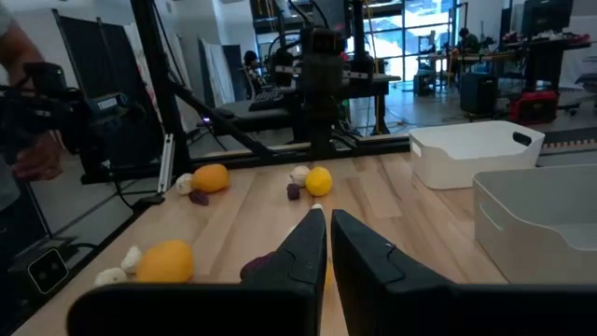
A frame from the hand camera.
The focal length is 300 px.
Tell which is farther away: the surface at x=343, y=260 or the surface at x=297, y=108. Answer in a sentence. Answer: It's the surface at x=297, y=108.
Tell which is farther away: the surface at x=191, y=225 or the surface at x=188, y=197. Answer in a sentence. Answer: It's the surface at x=188, y=197.
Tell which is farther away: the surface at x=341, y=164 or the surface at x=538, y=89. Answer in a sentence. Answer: It's the surface at x=538, y=89.
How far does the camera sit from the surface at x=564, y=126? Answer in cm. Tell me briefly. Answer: About 323.5 cm.
